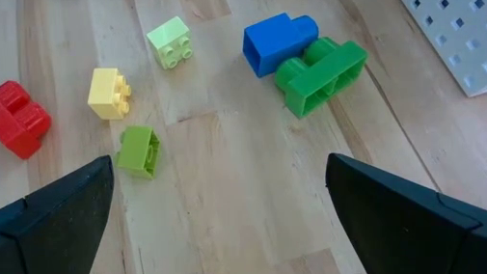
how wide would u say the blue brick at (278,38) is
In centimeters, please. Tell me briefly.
Best guess: 3.5 centimeters.

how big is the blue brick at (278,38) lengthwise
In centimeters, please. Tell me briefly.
Approximately 6.1 centimeters.

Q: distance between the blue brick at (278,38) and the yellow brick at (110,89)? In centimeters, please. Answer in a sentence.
It's about 13.8 centimeters.

